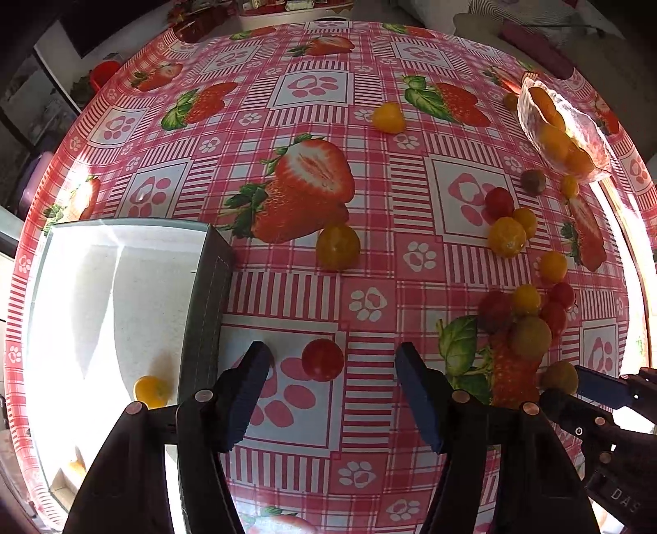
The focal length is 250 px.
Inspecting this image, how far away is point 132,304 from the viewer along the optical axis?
0.132m

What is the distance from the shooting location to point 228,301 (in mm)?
134

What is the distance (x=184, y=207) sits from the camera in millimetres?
154

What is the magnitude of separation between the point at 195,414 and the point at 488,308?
0.135 metres

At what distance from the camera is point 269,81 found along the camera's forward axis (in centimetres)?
19.5

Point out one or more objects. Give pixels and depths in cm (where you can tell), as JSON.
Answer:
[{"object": "yellow fruit", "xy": [150, 391], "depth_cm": 10.2}, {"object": "strawberry-print tablecloth", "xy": [370, 263], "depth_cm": 13.7}, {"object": "red cherry tomato", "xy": [322, 360], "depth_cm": 10.9}, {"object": "white box", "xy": [111, 288]}]

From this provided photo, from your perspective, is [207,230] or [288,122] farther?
[288,122]

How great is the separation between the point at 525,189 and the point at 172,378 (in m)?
0.277

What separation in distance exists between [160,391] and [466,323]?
17.3cm

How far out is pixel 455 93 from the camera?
184 millimetres

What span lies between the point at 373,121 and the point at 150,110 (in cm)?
28.3

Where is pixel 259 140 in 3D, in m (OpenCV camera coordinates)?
(-0.055, -0.107, 0.168)

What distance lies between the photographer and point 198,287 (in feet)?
0.323

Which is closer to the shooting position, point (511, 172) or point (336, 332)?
point (336, 332)

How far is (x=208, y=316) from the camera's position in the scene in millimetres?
107

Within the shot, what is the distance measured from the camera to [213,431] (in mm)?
61

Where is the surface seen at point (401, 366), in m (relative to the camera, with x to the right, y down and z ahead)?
(0.033, 0.040, 0.109)

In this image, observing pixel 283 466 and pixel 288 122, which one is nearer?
pixel 283 466
